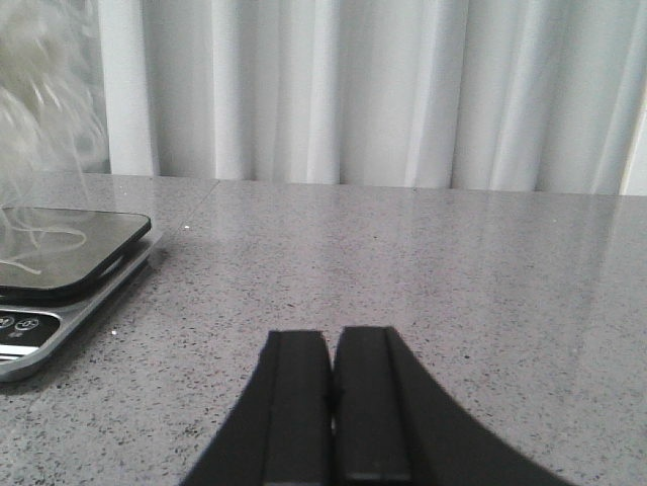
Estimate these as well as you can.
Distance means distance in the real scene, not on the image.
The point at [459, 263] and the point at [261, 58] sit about 0.400 m from each other.
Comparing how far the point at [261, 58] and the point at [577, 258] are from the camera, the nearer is the point at [577, 258].
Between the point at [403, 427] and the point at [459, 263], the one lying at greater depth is the point at [459, 263].
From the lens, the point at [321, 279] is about 0.408 m away.
